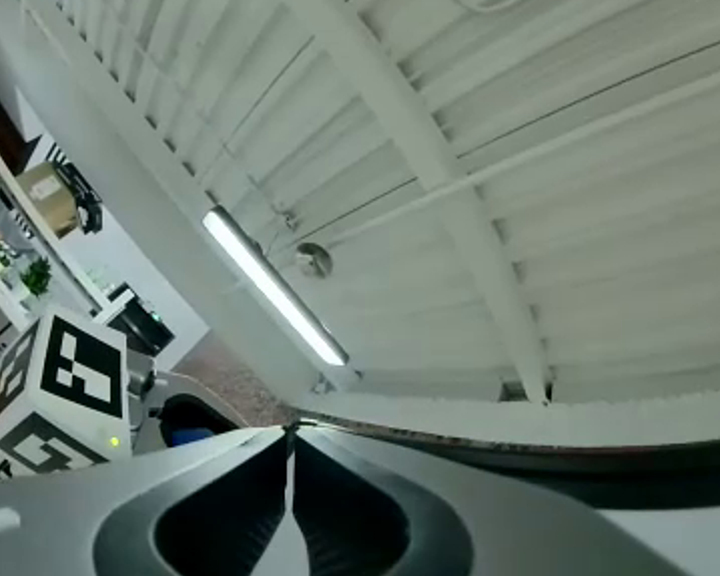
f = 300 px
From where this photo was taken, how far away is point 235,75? 1.28 metres
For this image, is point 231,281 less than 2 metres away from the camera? no
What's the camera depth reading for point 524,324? 1.47 metres
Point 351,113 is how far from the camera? 1.24 metres
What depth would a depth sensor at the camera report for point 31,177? 1.00 metres
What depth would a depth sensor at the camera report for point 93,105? 1.58 metres
